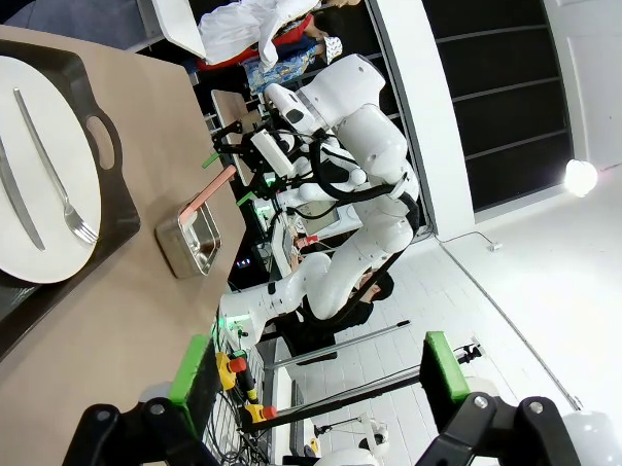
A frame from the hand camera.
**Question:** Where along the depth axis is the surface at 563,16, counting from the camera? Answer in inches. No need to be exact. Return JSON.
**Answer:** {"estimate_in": 148}

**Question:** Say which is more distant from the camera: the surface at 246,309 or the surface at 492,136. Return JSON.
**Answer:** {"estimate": "surface at 492,136"}

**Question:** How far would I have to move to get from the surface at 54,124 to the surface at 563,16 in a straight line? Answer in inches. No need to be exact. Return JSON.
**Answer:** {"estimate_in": 232}

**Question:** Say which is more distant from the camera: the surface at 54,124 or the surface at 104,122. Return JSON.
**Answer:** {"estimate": "surface at 104,122"}

